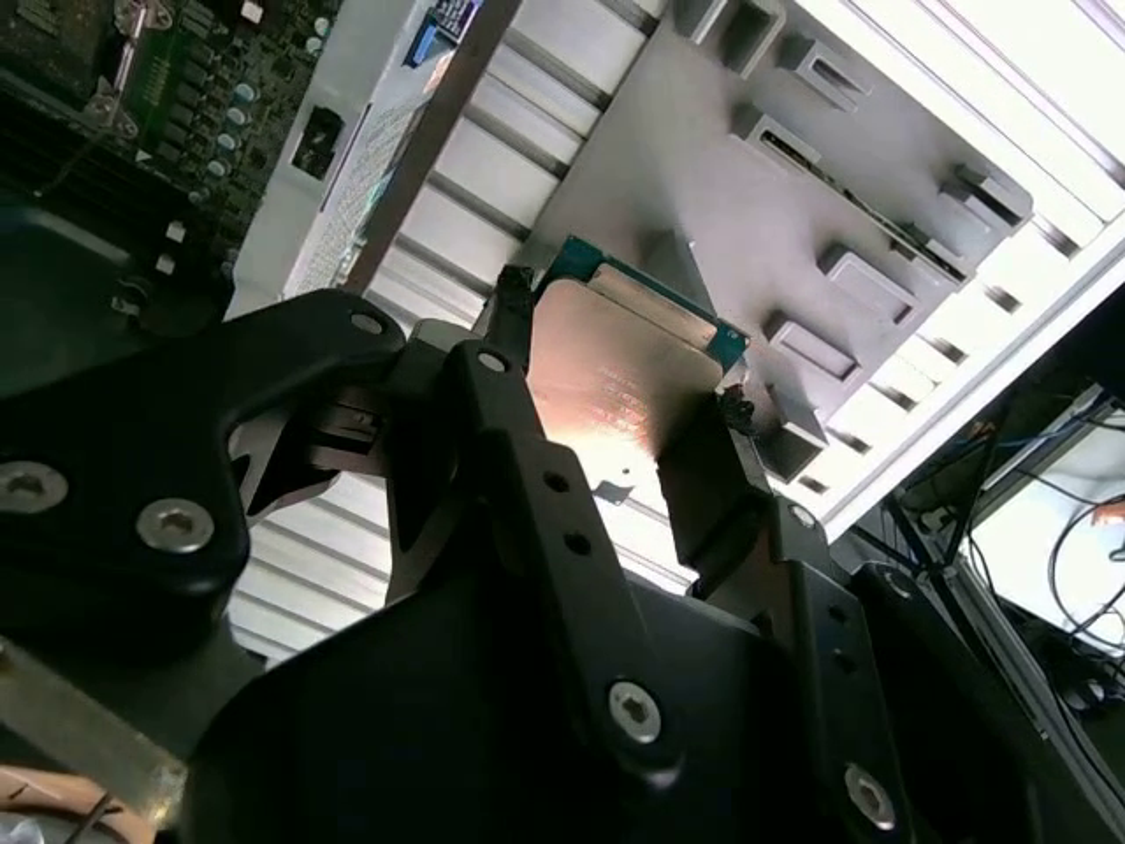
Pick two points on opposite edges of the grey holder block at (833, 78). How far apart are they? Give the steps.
Real span ≈ 4.5 cm
Edges: (786, 42), (860, 99)
Span in pixels = √((860 - 786)² + (99 - 42)²) = 93 px
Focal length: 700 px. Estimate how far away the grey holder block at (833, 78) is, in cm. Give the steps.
Distance from the camera = focal length · real span / span in pixels = 700 · 4.5 / 93 = 33.9 cm
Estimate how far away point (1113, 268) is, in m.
0.387
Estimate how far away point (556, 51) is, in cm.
33.6
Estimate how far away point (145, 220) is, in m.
0.357
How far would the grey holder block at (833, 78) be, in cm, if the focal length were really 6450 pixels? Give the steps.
Distance from the camera = focal length · real span / span in pixels = 6450 · 4.5 / 93 = 312.1 cm
